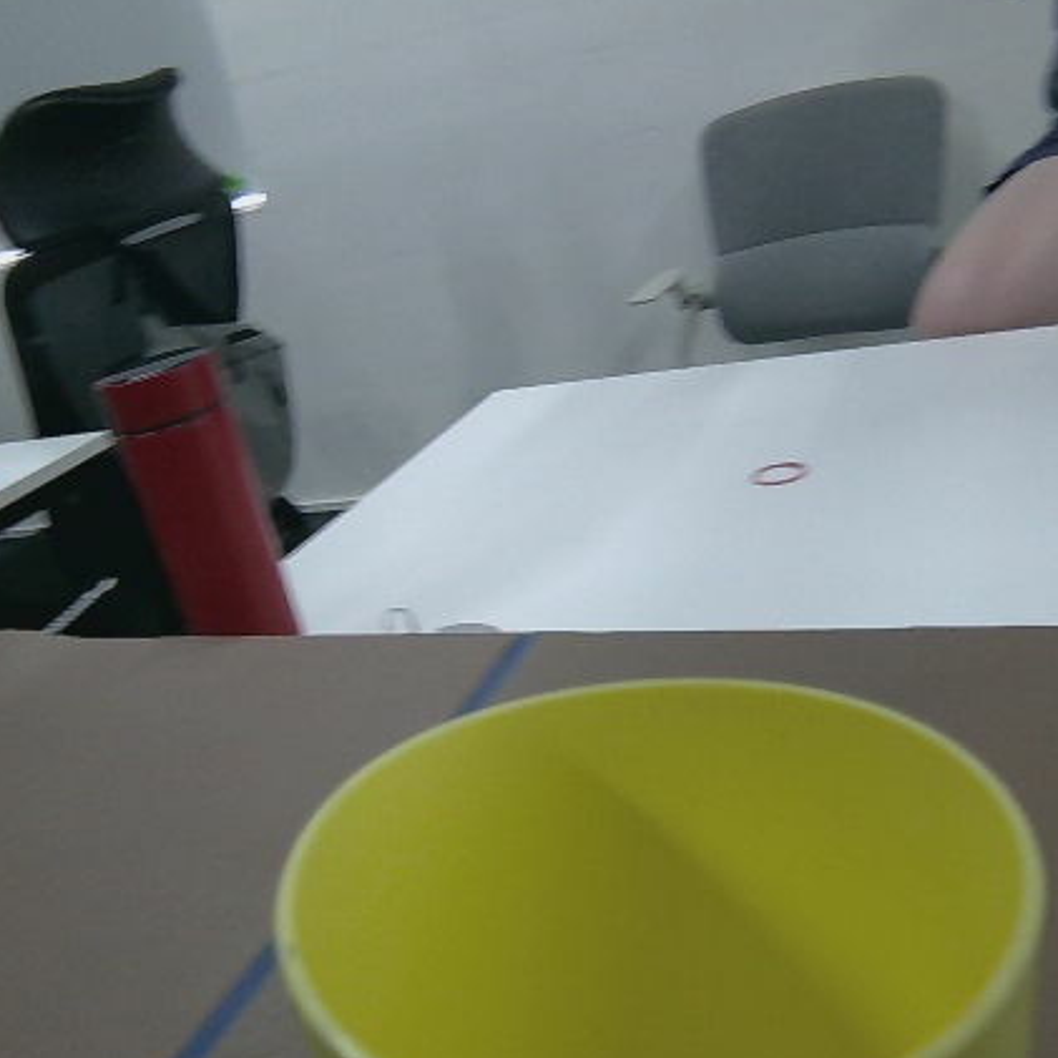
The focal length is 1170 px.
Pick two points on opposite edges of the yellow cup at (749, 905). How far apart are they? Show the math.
True span ~ 7.5 cm
Endpoints: (277, 905), (1041, 905)
Span in pixels = 1041 - 277 = 764 px
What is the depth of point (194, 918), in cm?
40.1
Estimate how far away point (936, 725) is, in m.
0.402
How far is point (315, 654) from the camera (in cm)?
56.7
